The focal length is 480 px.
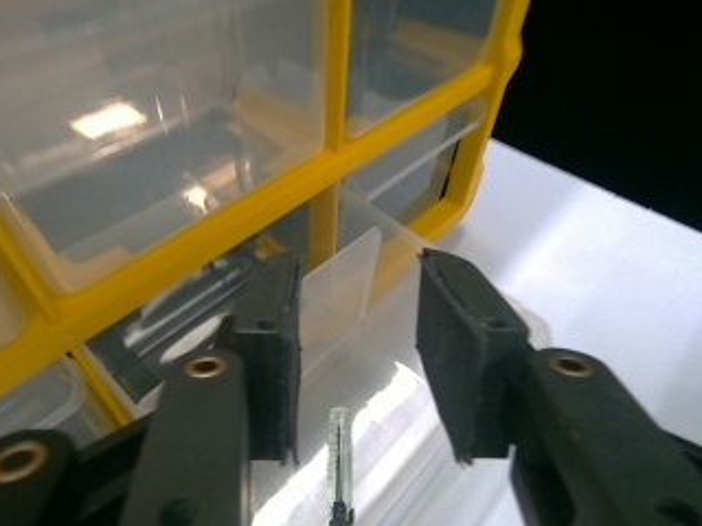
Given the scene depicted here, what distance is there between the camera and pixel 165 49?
121mm

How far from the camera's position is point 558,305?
0.306 metres

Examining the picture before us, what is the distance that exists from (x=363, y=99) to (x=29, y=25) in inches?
4.92

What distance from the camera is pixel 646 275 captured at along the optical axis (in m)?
0.328

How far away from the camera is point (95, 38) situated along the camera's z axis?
104mm

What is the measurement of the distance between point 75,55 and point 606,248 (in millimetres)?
340

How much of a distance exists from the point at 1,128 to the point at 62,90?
0.016 meters

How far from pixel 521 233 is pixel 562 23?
0.378 metres

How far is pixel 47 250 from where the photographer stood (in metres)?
0.122

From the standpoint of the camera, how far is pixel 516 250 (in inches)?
13.23

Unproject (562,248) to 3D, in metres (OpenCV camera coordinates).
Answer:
(0.145, -0.010, 0.340)

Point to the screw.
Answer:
(338, 450)

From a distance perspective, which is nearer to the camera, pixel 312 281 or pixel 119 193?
pixel 119 193

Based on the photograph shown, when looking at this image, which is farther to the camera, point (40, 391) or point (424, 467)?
point (424, 467)

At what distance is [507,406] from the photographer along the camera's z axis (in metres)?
0.080

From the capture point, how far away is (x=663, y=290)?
320mm

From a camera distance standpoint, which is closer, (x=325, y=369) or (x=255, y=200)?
(x=255, y=200)

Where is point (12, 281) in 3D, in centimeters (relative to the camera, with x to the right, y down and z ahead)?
(-9.0, 0.5, 11.8)
